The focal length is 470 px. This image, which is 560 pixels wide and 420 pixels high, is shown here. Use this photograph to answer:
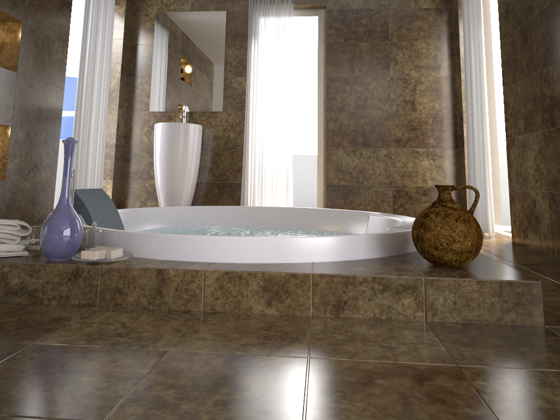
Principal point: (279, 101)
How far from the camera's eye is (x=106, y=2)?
4.38 m

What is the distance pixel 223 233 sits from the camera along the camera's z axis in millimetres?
2805

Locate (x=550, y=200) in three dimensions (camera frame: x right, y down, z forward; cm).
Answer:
(155, 57, 272)

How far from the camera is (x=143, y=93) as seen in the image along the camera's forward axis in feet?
16.2

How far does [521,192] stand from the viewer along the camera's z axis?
311 centimetres

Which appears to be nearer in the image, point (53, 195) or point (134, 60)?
point (53, 195)

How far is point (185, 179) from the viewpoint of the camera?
438 cm

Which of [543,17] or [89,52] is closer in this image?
[543,17]

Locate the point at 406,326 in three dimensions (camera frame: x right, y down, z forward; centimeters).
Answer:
(36, 64, 134)

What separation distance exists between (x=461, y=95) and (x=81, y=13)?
12.7 ft

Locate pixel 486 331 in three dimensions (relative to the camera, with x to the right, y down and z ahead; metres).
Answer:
(0.57, 0.63, 1.30)

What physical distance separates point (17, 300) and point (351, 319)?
1.05 meters

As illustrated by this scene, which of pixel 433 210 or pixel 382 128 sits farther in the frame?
pixel 382 128

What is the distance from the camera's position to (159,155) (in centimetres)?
439

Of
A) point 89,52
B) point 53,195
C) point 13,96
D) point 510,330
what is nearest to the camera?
point 510,330

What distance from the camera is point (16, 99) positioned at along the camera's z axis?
3148mm

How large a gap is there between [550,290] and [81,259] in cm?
171

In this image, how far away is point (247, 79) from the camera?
15.8 feet

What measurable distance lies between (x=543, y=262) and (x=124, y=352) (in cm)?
221

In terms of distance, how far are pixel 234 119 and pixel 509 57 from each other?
2598 millimetres

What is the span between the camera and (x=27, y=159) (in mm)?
3272

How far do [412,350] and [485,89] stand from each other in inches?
118

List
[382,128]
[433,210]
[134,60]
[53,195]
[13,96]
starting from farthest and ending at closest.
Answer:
[134,60], [382,128], [53,195], [13,96], [433,210]
